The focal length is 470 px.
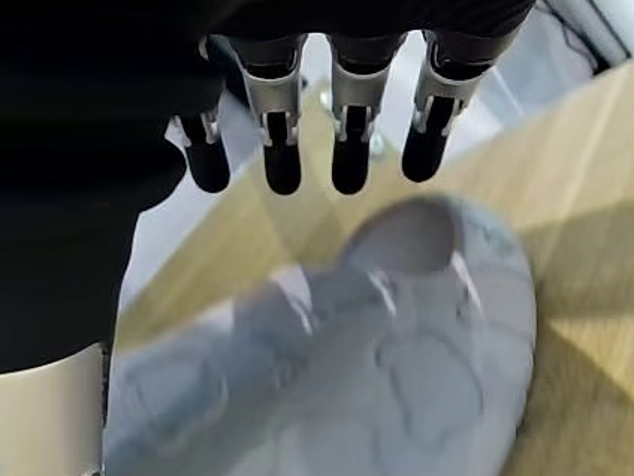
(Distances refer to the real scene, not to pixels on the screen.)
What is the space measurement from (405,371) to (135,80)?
0.096 metres

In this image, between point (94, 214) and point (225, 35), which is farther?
point (225, 35)

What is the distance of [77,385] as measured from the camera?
69mm

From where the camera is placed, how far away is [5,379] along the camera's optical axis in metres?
0.062

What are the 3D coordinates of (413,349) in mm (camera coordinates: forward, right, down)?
(126, 26, 30)

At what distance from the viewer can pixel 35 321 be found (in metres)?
0.060

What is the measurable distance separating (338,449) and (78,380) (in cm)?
6.6

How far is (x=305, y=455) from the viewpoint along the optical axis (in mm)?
111

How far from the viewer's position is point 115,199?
5.7 centimetres

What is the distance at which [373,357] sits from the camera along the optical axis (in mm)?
126

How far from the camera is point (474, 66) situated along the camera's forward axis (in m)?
0.118

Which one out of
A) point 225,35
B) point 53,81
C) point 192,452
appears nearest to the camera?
point 53,81

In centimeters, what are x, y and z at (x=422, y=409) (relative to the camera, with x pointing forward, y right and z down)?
(11.4, 2.6, 4.3)

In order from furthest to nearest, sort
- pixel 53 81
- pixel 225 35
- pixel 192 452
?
pixel 192 452 → pixel 225 35 → pixel 53 81

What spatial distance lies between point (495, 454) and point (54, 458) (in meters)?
0.092

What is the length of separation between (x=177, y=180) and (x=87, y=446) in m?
0.045

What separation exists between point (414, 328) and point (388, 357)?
0.012 metres

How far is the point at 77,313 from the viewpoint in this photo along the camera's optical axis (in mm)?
63

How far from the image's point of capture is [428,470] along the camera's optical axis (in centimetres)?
10.5

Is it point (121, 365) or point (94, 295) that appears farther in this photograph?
point (121, 365)

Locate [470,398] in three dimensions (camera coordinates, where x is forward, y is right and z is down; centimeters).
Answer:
(11.5, 3.8, 4.0)

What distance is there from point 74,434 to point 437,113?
120 millimetres
